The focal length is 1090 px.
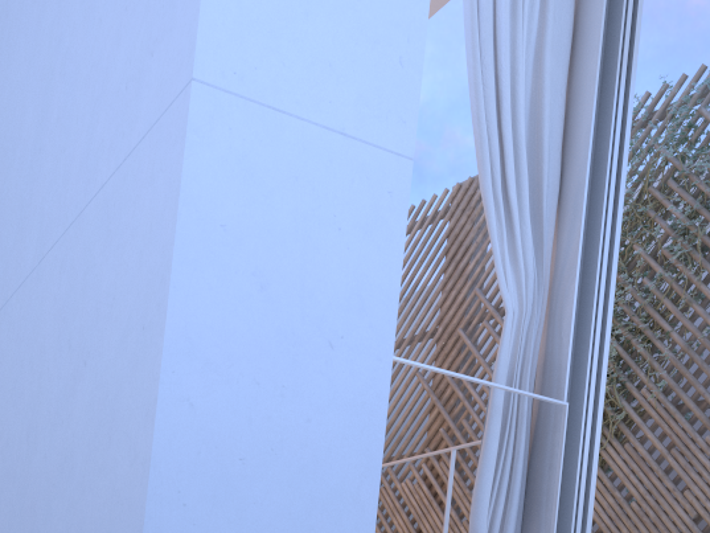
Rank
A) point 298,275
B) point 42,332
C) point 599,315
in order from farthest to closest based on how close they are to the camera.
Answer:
point 599,315
point 42,332
point 298,275

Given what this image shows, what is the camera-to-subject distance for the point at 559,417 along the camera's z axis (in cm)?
345

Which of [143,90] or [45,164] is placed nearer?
[143,90]

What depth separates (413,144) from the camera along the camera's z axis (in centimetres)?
96

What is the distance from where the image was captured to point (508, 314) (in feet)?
11.7

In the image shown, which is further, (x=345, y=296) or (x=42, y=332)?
(x=42, y=332)

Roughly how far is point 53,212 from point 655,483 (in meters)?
4.57

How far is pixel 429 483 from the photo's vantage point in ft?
22.2

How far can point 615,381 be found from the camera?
569cm

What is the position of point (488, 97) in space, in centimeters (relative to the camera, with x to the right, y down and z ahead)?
(40, -47, 372)

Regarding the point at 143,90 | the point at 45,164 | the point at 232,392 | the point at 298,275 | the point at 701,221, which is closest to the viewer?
the point at 232,392

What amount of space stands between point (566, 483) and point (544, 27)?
1.43m

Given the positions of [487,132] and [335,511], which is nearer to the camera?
[335,511]

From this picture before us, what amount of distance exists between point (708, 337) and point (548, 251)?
2061 mm

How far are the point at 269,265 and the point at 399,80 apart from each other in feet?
0.65

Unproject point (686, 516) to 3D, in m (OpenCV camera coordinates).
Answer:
(1.55, 1.12, 5.09)

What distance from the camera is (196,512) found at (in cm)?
78

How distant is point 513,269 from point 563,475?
664 millimetres

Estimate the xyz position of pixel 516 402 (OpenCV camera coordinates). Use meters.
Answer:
(0.51, 0.41, 3.50)

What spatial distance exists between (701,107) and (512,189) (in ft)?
8.46

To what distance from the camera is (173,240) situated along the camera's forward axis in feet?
2.73

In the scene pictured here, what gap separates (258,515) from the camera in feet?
2.63

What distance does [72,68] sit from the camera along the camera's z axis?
4.16 feet
